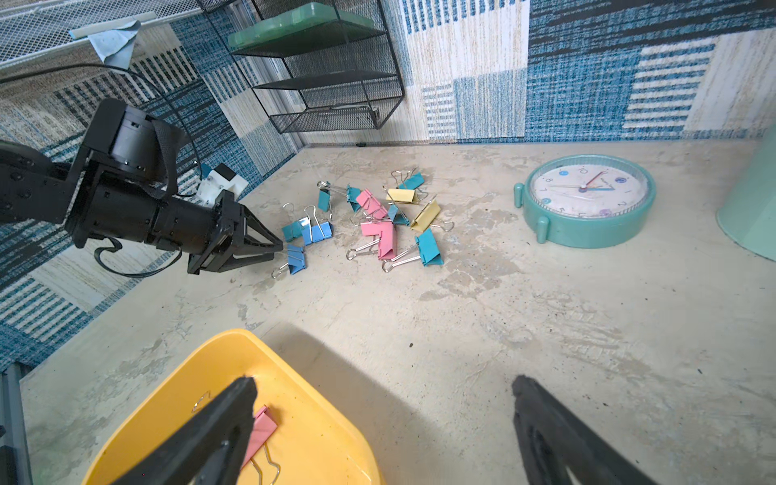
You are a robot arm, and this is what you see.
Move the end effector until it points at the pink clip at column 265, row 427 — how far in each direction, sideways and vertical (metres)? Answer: left by 0.115 metres, then down by 0.178 metres
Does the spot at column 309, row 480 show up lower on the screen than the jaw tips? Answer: yes
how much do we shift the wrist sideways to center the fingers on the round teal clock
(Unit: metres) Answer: right by 0.230 metres
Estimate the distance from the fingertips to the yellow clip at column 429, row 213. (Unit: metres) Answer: 0.338 metres
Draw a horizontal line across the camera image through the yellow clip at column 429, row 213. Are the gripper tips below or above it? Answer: below
